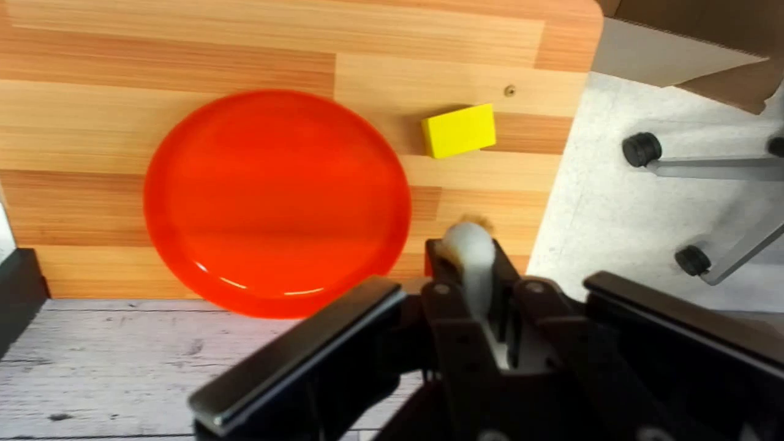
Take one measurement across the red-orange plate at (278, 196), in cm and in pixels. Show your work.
Actual size ~ 18.1 cm
Opposite edges: (163, 260), (384, 141)
Apparent size = sqrt((384 - 163)**2 + (260 - 141)**2) = 251 px
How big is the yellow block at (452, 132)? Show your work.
Actual size ~ 4.3 cm
Opposite edges: (425, 139), (493, 123)
Apparent size = sqrt((493 - 425)**2 + (139 - 123)**2) = 70 px
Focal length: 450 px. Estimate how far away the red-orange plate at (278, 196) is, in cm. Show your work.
Depth = focal length * actual size / apparent size = 450 * 18.1 / 251 = 32.5 cm
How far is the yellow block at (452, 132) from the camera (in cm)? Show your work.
Depth = focal length * actual size / apparent size = 450 * 4.3 / 70 = 27.6 cm
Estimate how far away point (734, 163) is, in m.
0.941
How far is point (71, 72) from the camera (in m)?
0.268
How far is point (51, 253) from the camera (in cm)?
32.7
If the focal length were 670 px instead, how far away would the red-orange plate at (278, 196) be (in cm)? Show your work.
Depth = focal length * actual size / apparent size = 670 * 18.1 / 251 = 48.3 cm
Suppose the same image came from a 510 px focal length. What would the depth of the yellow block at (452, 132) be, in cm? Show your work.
Depth = focal length * actual size / apparent size = 510 * 4.3 / 70 = 31.3 cm
